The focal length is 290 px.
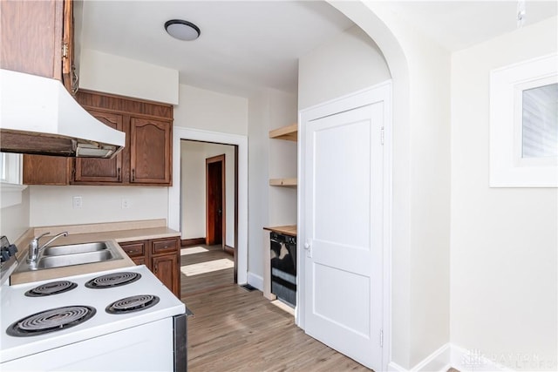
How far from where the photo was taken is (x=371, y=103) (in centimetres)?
215

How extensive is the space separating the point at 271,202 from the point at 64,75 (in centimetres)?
295

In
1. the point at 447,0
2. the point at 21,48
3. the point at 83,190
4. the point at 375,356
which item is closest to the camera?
the point at 21,48

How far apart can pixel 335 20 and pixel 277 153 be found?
1.88 meters

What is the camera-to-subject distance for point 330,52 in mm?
2477

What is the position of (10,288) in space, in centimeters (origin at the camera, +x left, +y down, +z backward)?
(131, 50, -143)

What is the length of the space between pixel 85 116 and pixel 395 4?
1.80 meters

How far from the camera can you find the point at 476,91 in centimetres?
214

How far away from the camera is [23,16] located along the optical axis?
2.51 ft

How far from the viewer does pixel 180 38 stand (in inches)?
96.9

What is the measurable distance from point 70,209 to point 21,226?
647 millimetres

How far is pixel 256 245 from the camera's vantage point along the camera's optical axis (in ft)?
13.2

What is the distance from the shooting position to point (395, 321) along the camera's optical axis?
2.00m

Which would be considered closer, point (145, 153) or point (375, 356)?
point (375, 356)

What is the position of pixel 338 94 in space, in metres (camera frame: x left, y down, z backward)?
(-0.49, -0.75, -2.39)

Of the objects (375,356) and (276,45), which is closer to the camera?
(375,356)

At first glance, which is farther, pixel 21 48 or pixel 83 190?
pixel 83 190

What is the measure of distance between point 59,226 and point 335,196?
2.67 metres

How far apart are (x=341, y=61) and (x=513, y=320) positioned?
7.32ft

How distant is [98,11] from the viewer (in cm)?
212

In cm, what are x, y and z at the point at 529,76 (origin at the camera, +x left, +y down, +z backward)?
(-163, -71, -190)

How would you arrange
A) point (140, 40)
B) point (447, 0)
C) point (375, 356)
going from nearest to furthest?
point (447, 0)
point (375, 356)
point (140, 40)

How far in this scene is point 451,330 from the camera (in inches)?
89.9
